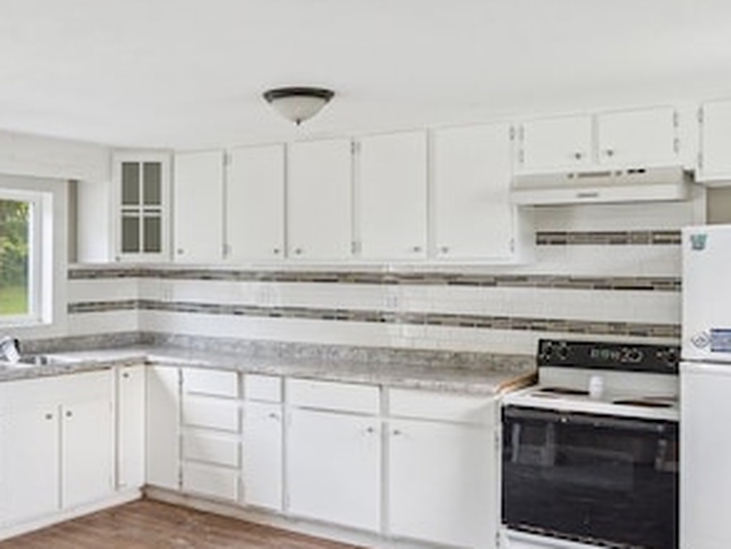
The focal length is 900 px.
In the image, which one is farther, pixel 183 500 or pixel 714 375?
pixel 183 500

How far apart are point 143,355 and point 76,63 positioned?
272 cm

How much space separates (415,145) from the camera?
513 cm

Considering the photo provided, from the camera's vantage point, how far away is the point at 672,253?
191 inches

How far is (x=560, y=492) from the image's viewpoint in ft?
14.3

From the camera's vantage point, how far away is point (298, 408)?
202 inches

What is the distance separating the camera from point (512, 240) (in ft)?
16.1

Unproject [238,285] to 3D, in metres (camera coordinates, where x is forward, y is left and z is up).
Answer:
(6.10, 0.88, -0.08)

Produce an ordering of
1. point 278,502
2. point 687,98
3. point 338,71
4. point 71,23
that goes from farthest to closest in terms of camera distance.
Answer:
point 278,502, point 687,98, point 338,71, point 71,23

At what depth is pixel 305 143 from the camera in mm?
5458

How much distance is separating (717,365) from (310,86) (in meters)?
2.04

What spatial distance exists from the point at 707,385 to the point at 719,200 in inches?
42.7

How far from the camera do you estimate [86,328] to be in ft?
19.6

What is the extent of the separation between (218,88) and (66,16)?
1.23 meters

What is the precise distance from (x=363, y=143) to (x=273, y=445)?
1823 mm

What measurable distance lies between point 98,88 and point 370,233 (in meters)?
1.99

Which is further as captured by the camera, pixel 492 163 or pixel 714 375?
pixel 492 163

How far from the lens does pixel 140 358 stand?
219 inches

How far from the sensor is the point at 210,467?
5394 millimetres

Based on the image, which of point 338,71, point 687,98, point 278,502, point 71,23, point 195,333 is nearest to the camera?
point 71,23

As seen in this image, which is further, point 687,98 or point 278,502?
point 278,502

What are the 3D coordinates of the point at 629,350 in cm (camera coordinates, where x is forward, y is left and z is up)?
(466, -123, -36)

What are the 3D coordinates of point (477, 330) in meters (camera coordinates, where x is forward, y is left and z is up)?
(5.35, -0.61, -0.32)
